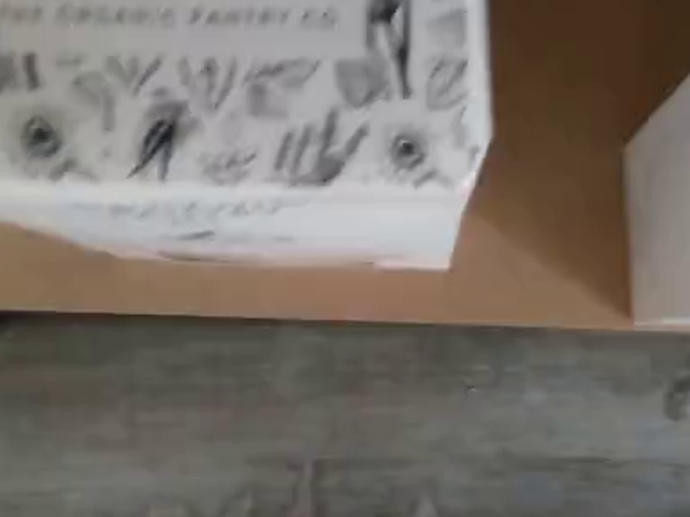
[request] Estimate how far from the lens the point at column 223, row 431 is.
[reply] 46.1cm
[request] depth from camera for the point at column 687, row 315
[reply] 29.6cm
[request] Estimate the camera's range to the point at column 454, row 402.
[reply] 45.6cm
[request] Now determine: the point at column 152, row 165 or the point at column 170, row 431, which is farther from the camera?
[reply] the point at column 170, row 431
